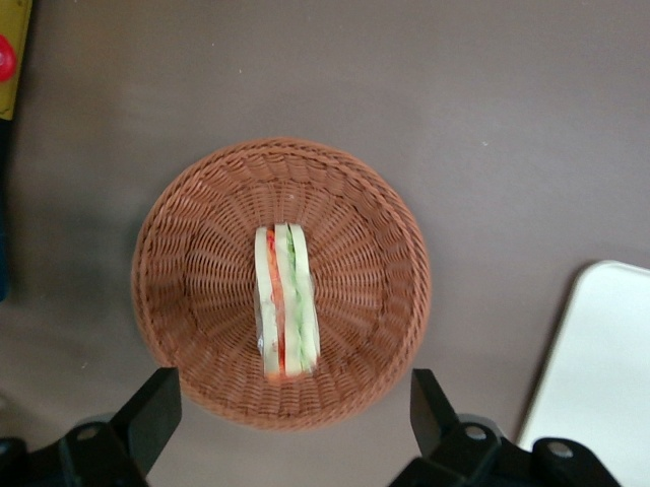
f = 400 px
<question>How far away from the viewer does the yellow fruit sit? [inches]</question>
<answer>I don't see a yellow fruit.</answer>
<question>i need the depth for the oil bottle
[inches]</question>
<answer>This image doesn't seem to have an oil bottle in it.</answer>
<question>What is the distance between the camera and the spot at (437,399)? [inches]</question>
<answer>4.8 inches</answer>
